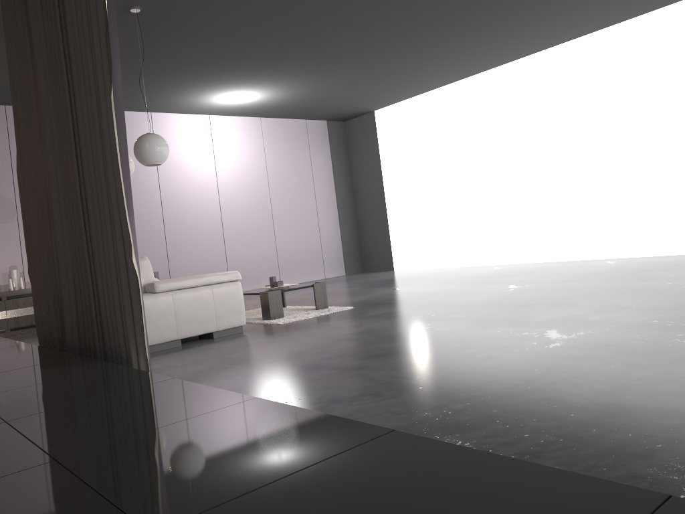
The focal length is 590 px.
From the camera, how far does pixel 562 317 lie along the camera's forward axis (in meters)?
3.91

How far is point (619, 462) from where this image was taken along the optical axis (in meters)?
1.60

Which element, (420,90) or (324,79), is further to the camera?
(420,90)

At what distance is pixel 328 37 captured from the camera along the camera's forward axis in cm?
676

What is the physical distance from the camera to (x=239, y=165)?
10084mm

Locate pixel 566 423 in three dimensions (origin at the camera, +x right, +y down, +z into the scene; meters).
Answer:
(0.74, 0.64, 1.94)

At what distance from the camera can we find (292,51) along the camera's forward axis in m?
7.10

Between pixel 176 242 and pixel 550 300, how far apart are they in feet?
20.2

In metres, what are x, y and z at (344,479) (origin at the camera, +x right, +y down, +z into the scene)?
(0.00, 0.41, 0.96)

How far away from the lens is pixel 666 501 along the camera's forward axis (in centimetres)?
77

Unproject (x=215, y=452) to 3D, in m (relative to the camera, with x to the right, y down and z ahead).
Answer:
(-0.25, 0.44, 1.17)

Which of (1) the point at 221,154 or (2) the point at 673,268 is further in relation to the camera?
(1) the point at 221,154

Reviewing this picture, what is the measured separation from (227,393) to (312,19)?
5.21m

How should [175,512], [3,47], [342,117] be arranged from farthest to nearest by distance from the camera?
[342,117] → [3,47] → [175,512]

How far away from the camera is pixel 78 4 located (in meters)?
2.83

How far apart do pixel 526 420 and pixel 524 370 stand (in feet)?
2.28

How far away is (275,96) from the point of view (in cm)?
910

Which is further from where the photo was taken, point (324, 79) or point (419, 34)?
point (324, 79)

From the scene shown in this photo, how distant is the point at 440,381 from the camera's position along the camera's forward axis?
2.66m

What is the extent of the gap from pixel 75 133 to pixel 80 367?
130cm

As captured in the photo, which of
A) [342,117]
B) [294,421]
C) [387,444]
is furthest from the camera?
[342,117]

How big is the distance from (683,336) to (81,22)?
10.9 feet

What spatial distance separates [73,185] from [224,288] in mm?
2013
